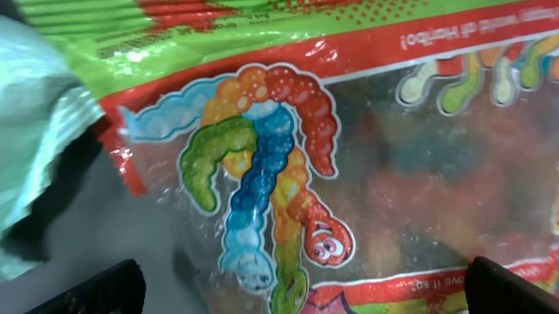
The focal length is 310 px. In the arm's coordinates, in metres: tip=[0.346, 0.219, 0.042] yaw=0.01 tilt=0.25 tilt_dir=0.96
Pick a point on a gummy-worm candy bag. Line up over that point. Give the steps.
Gummy-worm candy bag: at (315, 157)
Spot straight below the gripper: (303, 276)
Gap right in the image ~ 0.003 m
Gap up in the image ~ 0.038 m
Image right, in the arm's axes = (cos(yaw), sin(yaw)) = (cos(0.01), sin(0.01)) = (1.000, 0.010)
Image up, in the arm's axes = (-sin(yaw), cos(yaw)) = (-0.010, 1.000)
Move = gap right * image right + gap up * image up = 0.003 * (1.000, 0.010) + 0.038 * (-0.010, 1.000) = (0.003, 0.038) m
Target = tip + move = (0.346, 0.219) + (0.003, 0.038) = (0.349, 0.257) m
Distance to move = sqrt(0.003**2 + 0.038**2) = 0.038 m
Already lined up (within 0.02 m)? 0.038 >= 0.02, so no
